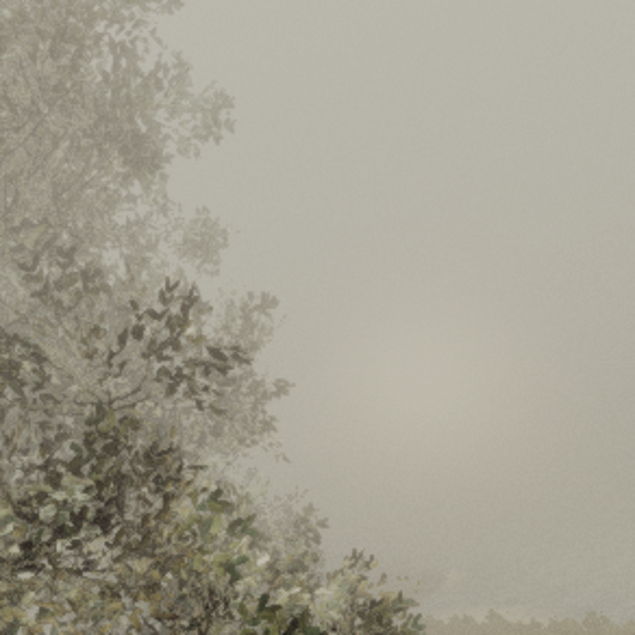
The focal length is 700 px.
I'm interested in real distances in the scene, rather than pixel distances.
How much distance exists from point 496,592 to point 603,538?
12164mm

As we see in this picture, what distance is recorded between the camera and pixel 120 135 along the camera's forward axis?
9.15 metres

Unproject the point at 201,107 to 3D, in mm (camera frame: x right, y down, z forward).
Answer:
(-1990, -3357, 11451)

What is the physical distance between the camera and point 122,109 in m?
9.13

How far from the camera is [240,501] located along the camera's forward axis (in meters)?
9.85

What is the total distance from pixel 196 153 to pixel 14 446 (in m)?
7.13

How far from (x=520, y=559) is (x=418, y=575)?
6.53 meters

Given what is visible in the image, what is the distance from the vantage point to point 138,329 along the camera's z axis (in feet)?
19.3

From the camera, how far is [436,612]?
33.7 metres
